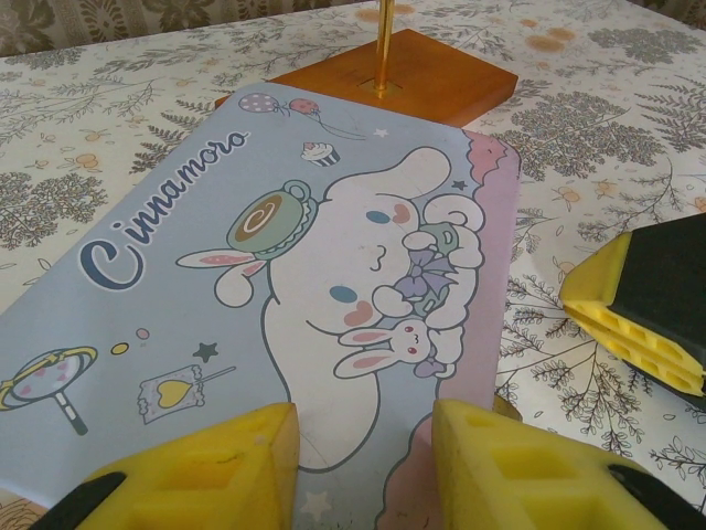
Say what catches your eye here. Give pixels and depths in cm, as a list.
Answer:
- tin (276, 254): 13.7 cm

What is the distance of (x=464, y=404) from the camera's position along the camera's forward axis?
0.087 m

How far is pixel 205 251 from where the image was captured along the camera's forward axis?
0.136 meters

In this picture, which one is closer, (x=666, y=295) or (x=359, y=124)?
(x=666, y=295)

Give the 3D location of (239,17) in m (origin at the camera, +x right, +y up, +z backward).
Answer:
(-0.122, 0.258, -0.443)

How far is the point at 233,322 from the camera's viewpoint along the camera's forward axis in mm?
120

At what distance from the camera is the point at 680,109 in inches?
14.46

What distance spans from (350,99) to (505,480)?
293 millimetres

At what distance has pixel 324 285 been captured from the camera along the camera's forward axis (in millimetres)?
130

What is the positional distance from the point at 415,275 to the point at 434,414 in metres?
0.052

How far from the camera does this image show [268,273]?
132 mm

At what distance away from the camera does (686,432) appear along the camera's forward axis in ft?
0.594

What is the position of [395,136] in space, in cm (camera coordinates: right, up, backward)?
(1.6, 5.5, -18.3)

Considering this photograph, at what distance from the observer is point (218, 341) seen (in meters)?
0.116

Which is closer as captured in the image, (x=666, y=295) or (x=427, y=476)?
(x=427, y=476)

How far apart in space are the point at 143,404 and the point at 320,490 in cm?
4.7

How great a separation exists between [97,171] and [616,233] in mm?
323

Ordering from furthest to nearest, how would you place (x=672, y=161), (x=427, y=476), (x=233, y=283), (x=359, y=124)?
(x=672, y=161) → (x=359, y=124) → (x=233, y=283) → (x=427, y=476)
